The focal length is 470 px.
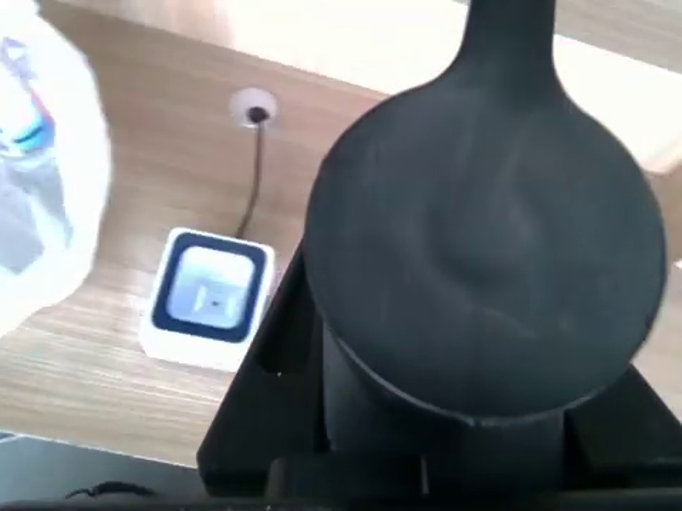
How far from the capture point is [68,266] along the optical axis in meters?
0.422

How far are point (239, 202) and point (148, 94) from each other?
0.185 meters

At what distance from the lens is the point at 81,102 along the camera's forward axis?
46.3cm

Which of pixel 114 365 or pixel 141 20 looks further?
pixel 141 20

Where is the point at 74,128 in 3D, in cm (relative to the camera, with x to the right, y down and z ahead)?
(-24.5, -11.8, 44.3)

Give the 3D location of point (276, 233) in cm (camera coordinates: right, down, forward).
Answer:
(-7.3, -2.6, 54.3)

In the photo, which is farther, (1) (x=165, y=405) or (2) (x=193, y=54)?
(2) (x=193, y=54)

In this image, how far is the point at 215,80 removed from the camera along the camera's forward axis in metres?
0.613

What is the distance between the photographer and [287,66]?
0.631 m

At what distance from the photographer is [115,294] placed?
1.584ft

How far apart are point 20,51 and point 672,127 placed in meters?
0.692

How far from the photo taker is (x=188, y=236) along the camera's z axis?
17.61 inches

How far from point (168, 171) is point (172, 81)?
0.131 meters

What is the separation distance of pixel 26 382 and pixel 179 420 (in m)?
0.140

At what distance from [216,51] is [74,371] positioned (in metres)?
0.430

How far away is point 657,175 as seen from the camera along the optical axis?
1.996 ft

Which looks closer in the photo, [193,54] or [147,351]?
[147,351]

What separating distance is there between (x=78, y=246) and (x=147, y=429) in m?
0.180

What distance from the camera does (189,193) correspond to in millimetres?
548

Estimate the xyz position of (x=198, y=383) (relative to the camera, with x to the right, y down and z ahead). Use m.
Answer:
(-0.138, 0.125, 0.463)

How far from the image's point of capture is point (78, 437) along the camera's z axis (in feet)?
1.410
